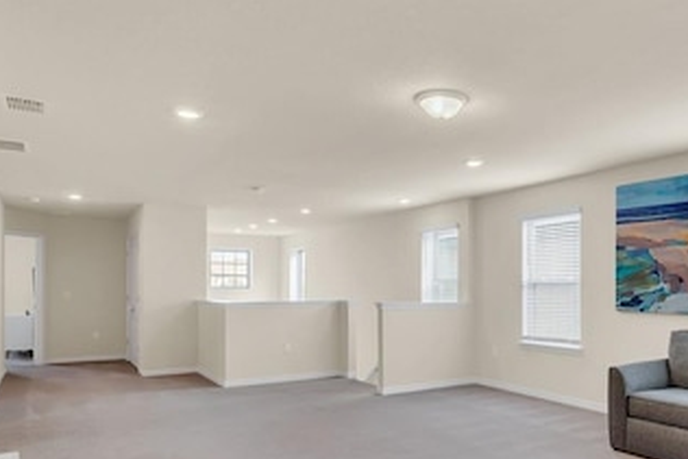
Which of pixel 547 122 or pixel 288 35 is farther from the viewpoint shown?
pixel 547 122

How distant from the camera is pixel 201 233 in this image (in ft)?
29.5

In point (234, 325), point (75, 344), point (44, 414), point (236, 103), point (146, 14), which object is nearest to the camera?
point (146, 14)

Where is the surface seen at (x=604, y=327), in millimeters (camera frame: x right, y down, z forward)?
(2543, 953, 5238)

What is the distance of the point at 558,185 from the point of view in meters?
5.93

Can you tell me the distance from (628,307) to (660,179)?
1.19 metres

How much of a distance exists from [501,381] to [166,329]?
4.81 meters

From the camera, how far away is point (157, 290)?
875cm

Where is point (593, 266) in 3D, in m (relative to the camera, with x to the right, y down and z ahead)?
(2.49, 0.37, 5.41)

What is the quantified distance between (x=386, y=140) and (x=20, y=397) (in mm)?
5191

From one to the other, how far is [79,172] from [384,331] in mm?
3432

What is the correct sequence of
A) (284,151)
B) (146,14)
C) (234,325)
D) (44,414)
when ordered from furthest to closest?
1. (234,325)
2. (44,414)
3. (284,151)
4. (146,14)

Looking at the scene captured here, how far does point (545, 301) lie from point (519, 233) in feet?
2.83

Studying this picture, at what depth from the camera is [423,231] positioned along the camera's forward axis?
324 inches

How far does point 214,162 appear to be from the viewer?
18.6ft

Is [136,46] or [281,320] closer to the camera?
[136,46]

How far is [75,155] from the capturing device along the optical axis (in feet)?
18.3

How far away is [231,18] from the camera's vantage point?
270cm

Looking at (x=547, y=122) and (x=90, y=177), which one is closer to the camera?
(x=547, y=122)

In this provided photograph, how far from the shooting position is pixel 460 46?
2784 mm

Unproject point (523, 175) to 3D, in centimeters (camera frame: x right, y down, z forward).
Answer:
(185, -55, 575)

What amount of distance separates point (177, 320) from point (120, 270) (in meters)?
2.19

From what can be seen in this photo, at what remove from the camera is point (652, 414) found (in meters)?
3.66
